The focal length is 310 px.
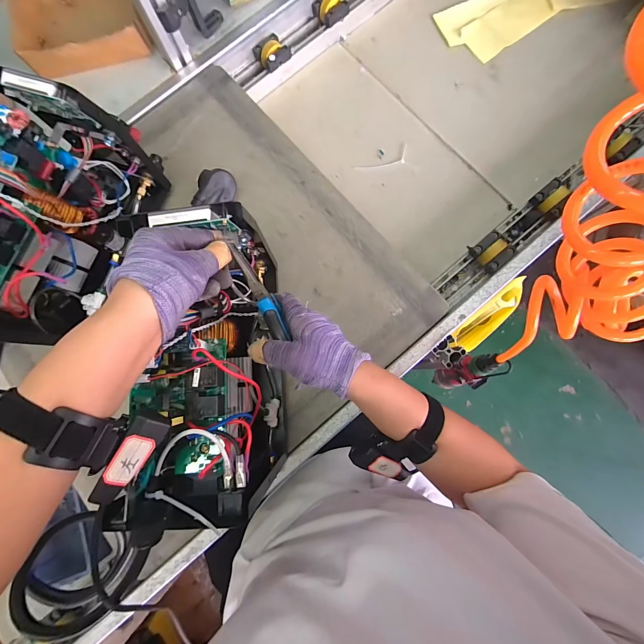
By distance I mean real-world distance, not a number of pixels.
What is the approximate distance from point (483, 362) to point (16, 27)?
950 mm

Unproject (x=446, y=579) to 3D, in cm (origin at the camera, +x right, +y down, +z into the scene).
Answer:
(8.4, 17.3, 21.2)

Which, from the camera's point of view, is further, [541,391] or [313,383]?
[541,391]

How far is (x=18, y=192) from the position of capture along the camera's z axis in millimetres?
374

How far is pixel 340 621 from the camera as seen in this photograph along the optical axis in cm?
21.4

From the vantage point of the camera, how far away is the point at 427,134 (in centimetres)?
59.5

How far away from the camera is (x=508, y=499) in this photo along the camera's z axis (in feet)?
0.96

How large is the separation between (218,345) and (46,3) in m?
0.78

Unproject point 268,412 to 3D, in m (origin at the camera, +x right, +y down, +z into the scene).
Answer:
(-0.072, 0.122, 0.423)

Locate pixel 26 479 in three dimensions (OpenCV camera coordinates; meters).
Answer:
(-0.184, 0.098, 0.196)

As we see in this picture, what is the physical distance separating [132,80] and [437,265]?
2.091 ft

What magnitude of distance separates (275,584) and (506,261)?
50.8cm

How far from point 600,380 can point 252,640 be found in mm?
1364

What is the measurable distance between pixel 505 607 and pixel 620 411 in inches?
51.61

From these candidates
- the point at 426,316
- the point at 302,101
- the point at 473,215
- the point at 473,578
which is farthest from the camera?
the point at 302,101

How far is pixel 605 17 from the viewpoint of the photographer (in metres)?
0.67

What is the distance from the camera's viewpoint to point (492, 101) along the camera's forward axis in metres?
0.59

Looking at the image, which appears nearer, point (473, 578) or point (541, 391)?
point (473, 578)

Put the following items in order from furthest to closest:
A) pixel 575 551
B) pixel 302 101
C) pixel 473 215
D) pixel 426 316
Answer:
pixel 302 101
pixel 473 215
pixel 426 316
pixel 575 551

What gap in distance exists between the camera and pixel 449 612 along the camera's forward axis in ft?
0.65

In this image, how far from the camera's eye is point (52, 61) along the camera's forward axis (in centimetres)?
53.7

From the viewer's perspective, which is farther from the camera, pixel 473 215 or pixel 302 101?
pixel 302 101

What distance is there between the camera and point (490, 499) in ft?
0.98
